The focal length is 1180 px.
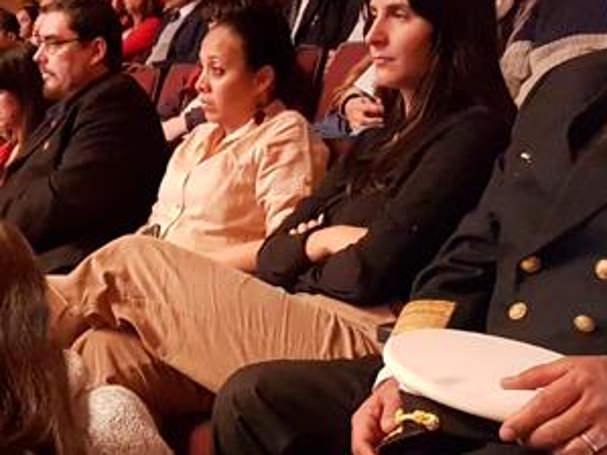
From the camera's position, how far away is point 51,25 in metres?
2.79

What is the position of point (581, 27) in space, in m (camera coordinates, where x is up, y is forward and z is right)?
(0.38, 2.37, 0.52)

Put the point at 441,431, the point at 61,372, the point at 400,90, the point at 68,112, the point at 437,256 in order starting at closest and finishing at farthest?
the point at 61,372 → the point at 441,431 → the point at 437,256 → the point at 400,90 → the point at 68,112

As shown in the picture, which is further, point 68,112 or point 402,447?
point 68,112

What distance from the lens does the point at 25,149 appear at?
9.69 ft

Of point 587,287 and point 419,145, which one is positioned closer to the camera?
point 587,287

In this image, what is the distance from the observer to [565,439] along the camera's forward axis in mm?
1188

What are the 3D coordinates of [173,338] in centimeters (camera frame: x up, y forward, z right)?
(-16, 173, -19)

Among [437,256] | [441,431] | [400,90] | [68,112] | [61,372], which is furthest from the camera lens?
[68,112]

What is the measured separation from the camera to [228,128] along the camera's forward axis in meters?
2.46

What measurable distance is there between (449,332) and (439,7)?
2.43 ft

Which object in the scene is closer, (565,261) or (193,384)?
(565,261)

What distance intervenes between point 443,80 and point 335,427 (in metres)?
0.71

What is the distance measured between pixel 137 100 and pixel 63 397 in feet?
6.01

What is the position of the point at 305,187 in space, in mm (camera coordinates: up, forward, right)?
(74, 2268, 2)

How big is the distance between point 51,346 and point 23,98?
2221mm

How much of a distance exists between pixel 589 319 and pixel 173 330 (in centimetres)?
62

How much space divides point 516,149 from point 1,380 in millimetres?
925

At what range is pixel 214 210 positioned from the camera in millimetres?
2332

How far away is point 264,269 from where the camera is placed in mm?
2005

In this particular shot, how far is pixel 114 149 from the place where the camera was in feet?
8.70

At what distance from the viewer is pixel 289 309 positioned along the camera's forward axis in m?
1.75

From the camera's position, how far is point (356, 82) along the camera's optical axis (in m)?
2.45
